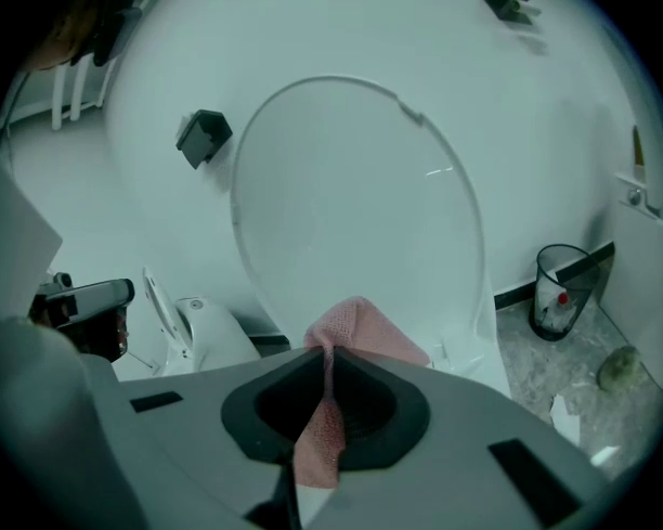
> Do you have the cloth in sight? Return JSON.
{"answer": true}
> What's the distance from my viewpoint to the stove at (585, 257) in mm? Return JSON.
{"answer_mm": null}
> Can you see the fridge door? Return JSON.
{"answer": false}
